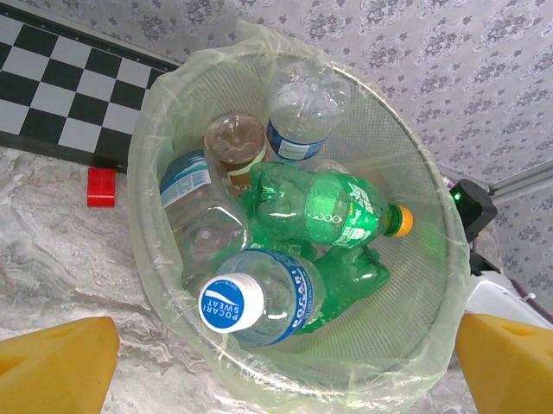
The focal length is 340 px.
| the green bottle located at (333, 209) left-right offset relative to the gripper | 1.5 inches to the right |
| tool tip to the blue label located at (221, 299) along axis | 2.7 inches |
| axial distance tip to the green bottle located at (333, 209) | 6.6 inches |
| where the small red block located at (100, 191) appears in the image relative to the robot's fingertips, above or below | above |
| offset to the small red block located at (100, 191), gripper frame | 9.3 inches to the left, 3.8 inches down, 12.9 inches forward |
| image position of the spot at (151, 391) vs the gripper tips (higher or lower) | lower |
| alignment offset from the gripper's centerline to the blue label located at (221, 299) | 1.3 inches to the left, 1.9 inches down |
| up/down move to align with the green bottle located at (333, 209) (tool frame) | 1.7 inches down |
